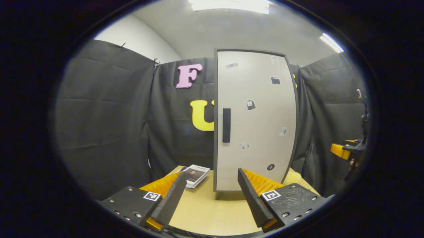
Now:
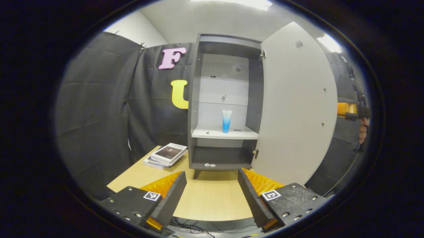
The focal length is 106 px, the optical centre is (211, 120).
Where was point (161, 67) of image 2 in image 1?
[179, 86]
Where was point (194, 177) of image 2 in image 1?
[217, 198]
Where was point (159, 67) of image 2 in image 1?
[177, 86]
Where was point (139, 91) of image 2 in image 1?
[158, 111]
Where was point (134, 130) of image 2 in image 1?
[154, 150]
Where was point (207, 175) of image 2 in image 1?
[230, 196]
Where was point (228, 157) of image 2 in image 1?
hidden
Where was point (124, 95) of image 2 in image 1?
[142, 114]
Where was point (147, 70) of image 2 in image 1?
[165, 89]
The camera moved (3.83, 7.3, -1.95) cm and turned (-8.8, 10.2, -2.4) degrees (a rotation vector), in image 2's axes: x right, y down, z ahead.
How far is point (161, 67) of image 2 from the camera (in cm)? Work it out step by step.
In image 1: (179, 86)
Lens distortion: too large to triangulate
Depth by eye: about 94.8 cm
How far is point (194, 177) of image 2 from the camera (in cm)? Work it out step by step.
In image 1: (217, 198)
Lens distortion: too large to triangulate
Depth by eye: about 62.3 cm
